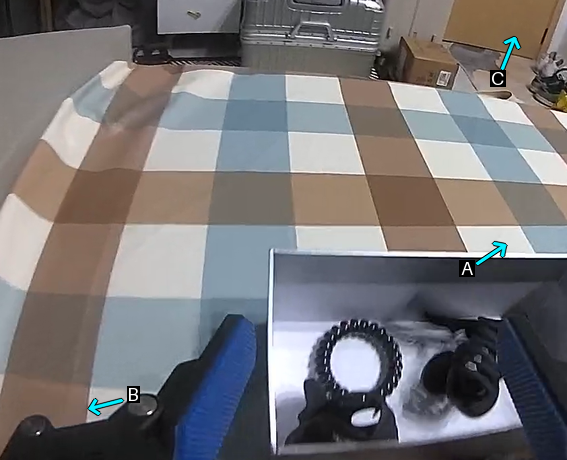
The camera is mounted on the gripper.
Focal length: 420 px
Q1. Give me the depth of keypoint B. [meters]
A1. About 0.194 m.

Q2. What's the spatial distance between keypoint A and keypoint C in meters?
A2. About 2.262 m.

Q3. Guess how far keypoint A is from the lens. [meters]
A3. About 0.295 m.

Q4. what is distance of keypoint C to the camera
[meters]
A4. About 1.917 m.

